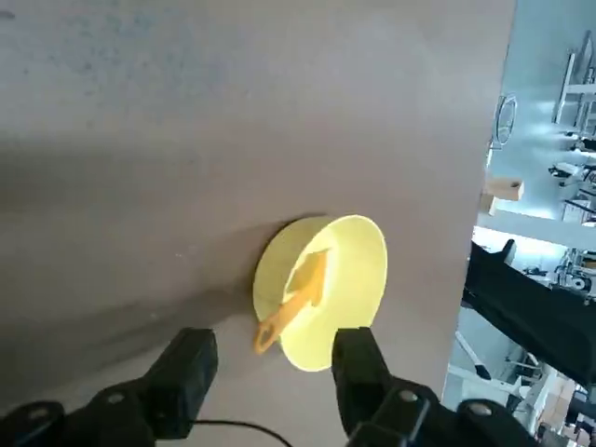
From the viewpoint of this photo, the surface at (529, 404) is 186.8 centimeters away.
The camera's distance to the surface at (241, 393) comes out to 27.9 centimeters.
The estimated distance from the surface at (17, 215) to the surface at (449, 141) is 42.1 centimeters.
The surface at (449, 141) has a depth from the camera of 43.1 centimeters.
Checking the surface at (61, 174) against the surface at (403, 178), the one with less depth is the surface at (61, 174).
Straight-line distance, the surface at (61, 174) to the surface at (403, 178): 30.4 centimeters.
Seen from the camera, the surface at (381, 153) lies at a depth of 33.8 centimeters.
